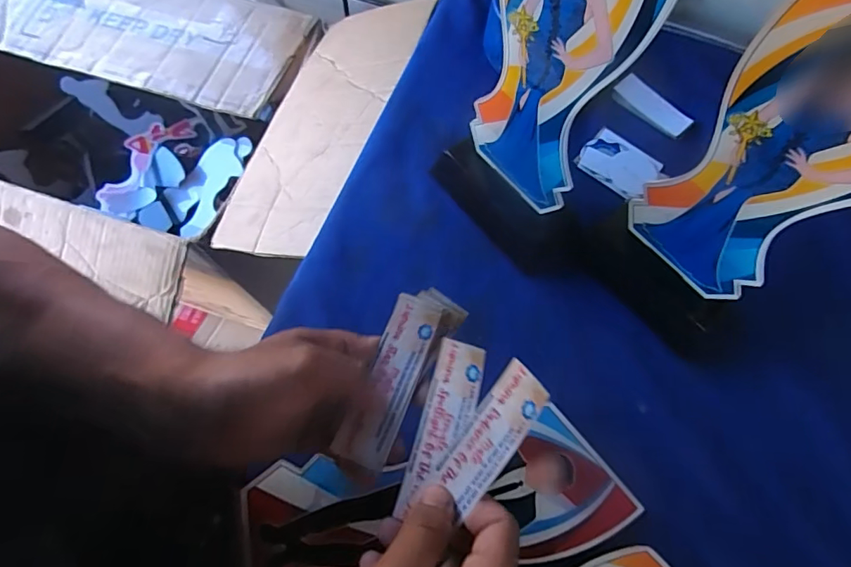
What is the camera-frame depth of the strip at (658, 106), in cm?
50.9
